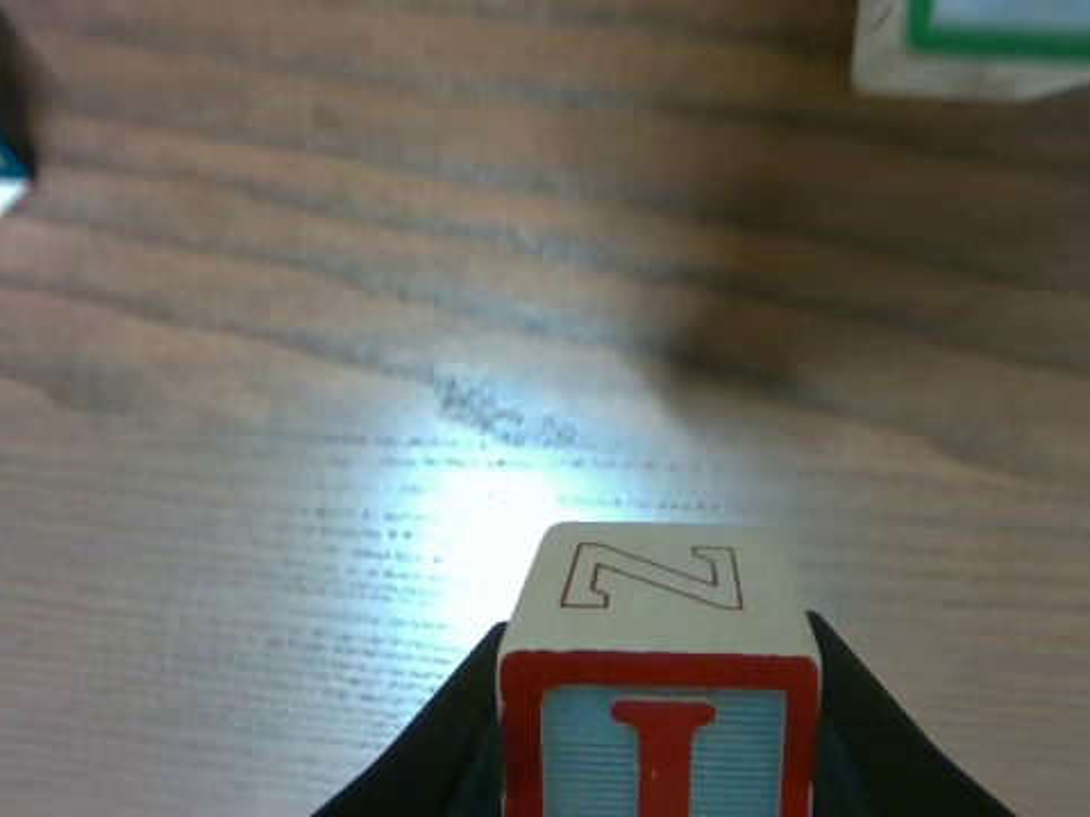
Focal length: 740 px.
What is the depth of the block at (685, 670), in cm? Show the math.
Actual span ≈ 3.1 cm
Opposite edges: (498, 670), (818, 670)
Span in pixels = 818 − 498 = 320 px
Depth = focal length × actual span / span in pixels = 740 × 3.1 / 320 = 7.2 cm
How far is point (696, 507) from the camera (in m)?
0.142
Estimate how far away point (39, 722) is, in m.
0.171
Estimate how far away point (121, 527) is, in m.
0.154
